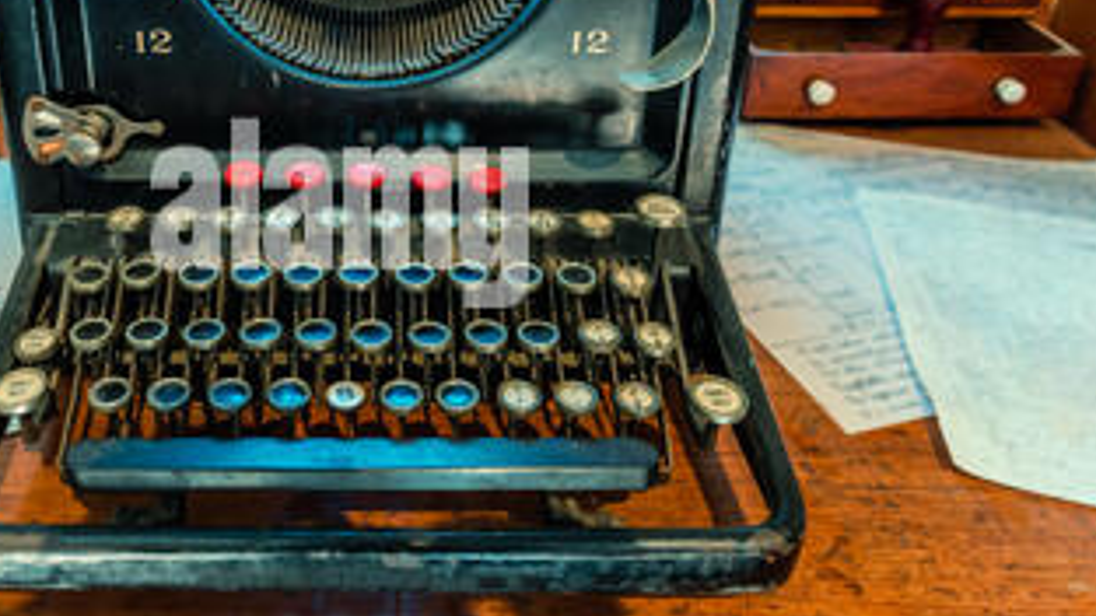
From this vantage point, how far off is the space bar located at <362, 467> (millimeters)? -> about 458 mm
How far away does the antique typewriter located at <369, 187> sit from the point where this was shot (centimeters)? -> about 54.3 cm
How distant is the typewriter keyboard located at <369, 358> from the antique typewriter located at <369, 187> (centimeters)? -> about 7.2 cm
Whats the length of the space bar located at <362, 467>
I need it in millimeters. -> about 188 mm
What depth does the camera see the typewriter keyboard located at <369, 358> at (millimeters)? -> about 506 mm
